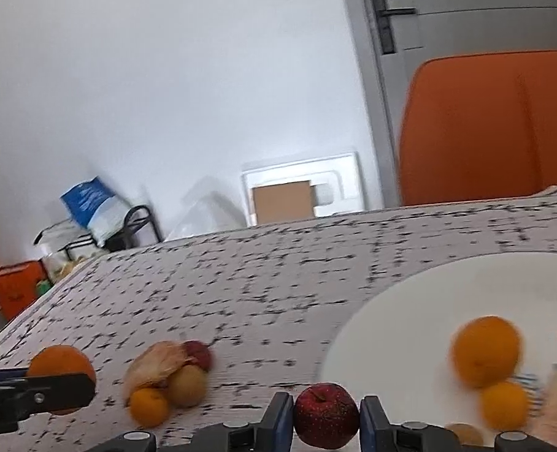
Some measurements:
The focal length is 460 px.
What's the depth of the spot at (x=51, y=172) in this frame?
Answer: Approximately 211.0 centimetres.
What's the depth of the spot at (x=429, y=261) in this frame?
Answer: Approximately 35.8 centimetres.
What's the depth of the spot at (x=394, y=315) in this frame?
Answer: Approximately 25.6 centimetres.
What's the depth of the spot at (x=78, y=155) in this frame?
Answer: Approximately 203.4 centimetres.
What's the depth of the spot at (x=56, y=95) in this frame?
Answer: Approximately 194.2 centimetres.
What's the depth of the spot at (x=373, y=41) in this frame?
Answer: Approximately 151.6 centimetres.
